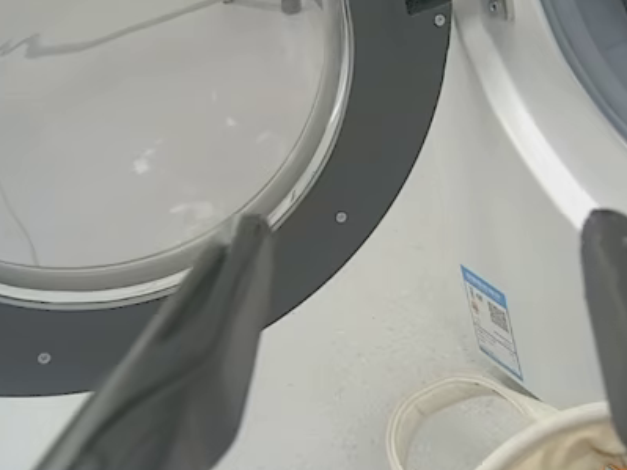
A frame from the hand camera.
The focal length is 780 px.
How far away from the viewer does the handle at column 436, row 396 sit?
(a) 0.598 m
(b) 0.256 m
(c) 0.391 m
a
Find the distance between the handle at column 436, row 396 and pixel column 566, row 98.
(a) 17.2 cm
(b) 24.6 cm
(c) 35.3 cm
b
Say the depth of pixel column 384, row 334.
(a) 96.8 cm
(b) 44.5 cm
a
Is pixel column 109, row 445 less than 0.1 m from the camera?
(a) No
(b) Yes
b
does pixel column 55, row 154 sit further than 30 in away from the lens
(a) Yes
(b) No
b
